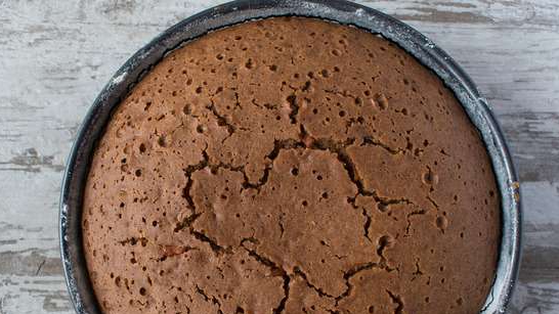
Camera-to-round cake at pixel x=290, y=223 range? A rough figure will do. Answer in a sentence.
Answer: It's about 30 cm away.
